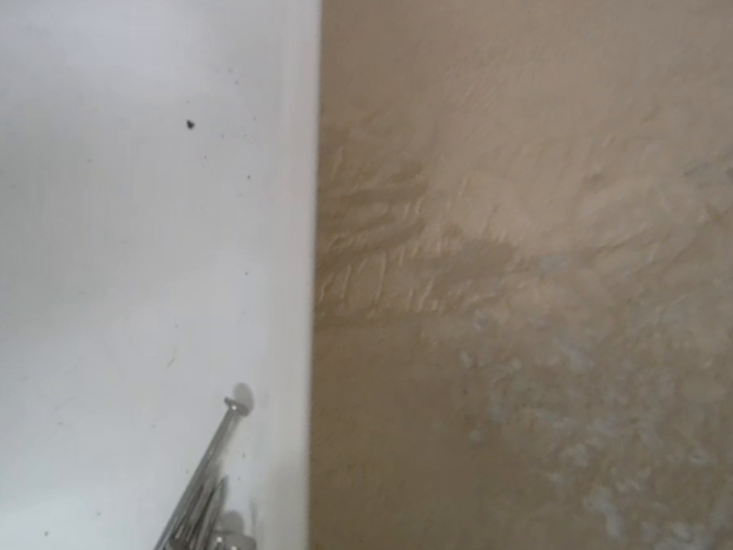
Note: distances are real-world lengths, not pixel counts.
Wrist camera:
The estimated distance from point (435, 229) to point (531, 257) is 2.3 cm.
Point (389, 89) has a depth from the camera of 15.6 cm.
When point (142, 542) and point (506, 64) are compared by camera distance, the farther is point (506, 64).
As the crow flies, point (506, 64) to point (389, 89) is 3.0 cm.
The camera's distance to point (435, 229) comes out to 14.5 cm.
